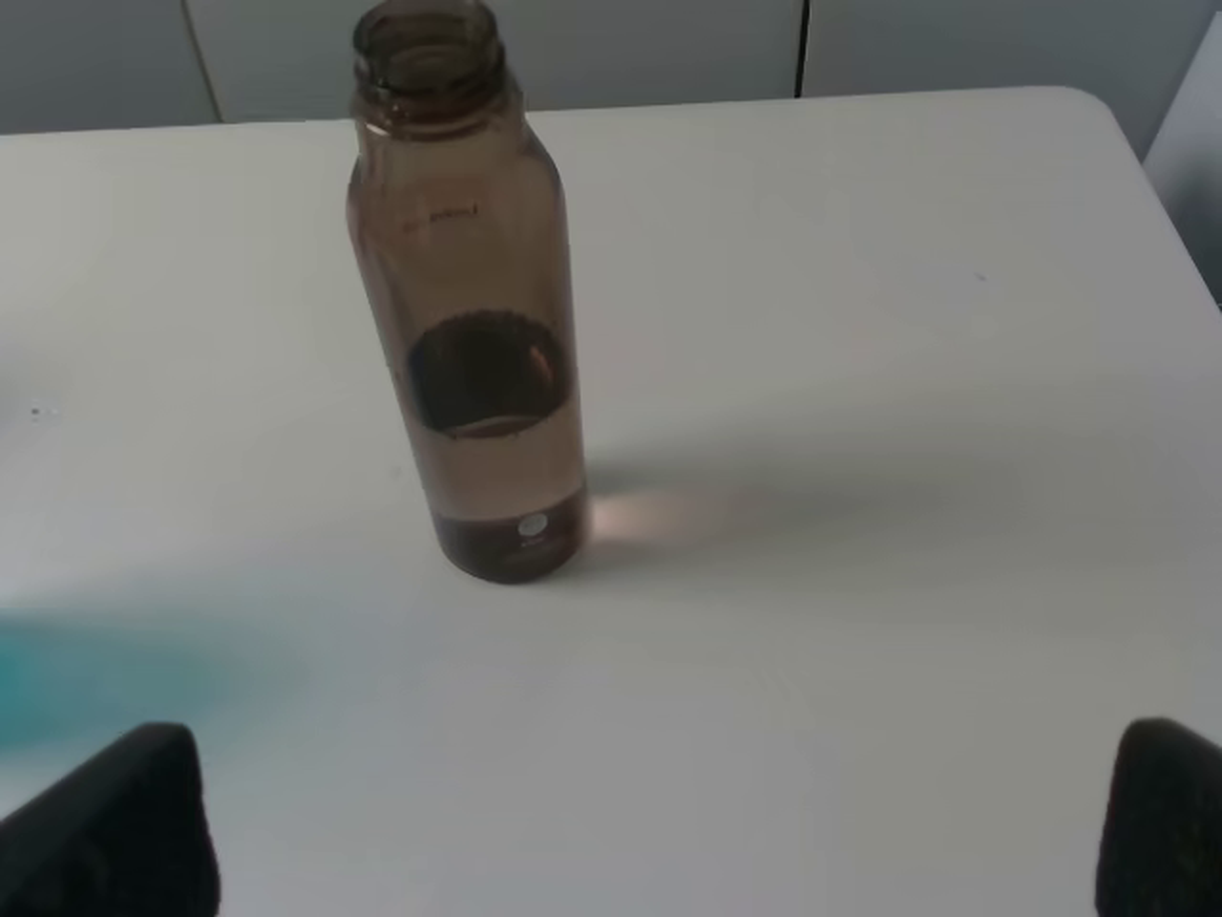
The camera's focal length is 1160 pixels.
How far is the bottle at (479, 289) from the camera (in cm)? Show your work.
Physical span ≈ 6.0 cm
Endpoints: (369, 298), (569, 283)
Span in the image = √((569 − 369)² + (298 − 283)²) = 201 px
Depth = focal length × physical span ÷ span in the image = 1160 × 6.0 ÷ 201 = 34.6 cm
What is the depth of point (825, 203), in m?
0.593
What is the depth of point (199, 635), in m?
0.441
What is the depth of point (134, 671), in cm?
43.2
